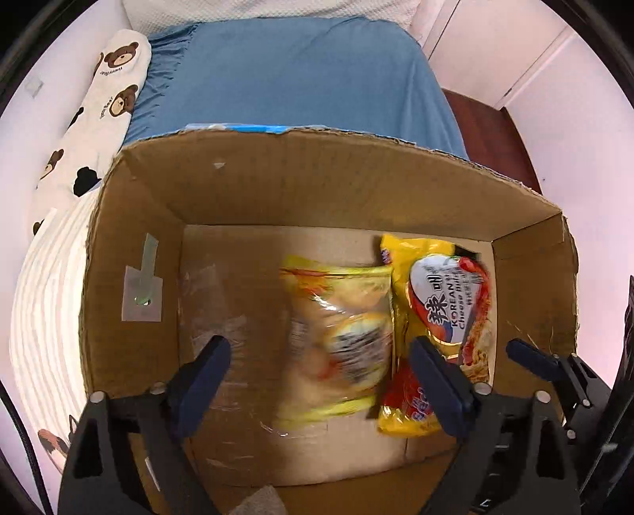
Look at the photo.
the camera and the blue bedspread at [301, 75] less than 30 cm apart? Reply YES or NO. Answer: NO.
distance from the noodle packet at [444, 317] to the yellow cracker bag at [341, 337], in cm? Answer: About 8.0 cm, straight-line.
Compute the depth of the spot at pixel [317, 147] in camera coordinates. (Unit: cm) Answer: Maybe 10.8 cm.
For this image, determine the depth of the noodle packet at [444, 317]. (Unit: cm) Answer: It's 16.5 cm away.
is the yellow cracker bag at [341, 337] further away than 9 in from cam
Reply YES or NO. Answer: NO.
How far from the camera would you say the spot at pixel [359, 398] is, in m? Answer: Looks like 0.161 m.
